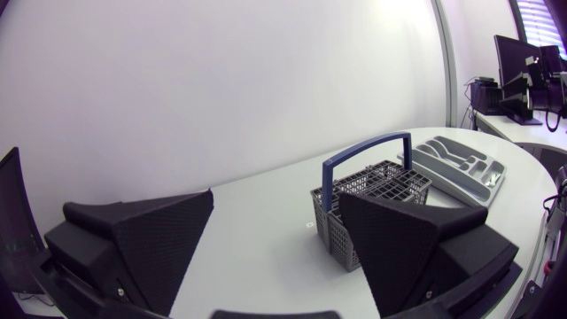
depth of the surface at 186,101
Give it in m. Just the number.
0.677
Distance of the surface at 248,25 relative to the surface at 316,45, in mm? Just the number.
288
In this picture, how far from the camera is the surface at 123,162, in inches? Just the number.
26.0
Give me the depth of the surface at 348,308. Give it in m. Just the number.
0.229
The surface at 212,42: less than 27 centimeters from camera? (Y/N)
N
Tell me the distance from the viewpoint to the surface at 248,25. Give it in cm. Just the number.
65.7
